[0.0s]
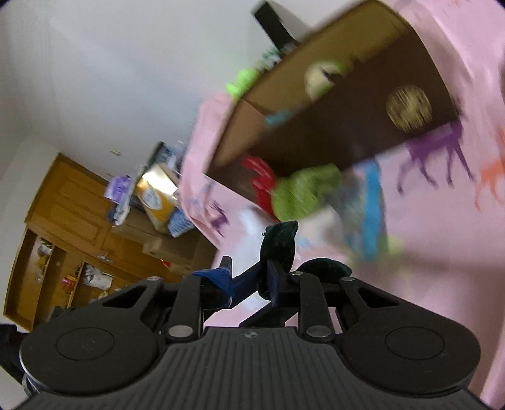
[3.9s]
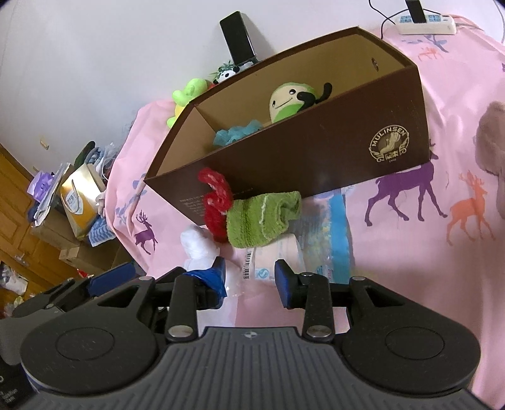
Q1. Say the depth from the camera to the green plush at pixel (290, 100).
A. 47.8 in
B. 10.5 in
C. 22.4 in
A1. B. 10.5 in

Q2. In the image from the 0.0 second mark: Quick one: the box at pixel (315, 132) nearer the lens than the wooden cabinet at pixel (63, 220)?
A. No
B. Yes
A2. B. Yes

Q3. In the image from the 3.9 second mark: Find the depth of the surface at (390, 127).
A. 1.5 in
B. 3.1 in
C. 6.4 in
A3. C. 6.4 in

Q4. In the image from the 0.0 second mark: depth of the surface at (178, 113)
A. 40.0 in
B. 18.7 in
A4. A. 40.0 in

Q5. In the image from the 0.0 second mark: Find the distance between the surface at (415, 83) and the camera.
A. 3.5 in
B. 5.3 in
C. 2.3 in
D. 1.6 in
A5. B. 5.3 in

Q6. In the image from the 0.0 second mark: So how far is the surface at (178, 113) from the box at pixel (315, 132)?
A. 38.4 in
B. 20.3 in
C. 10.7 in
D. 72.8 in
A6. A. 38.4 in

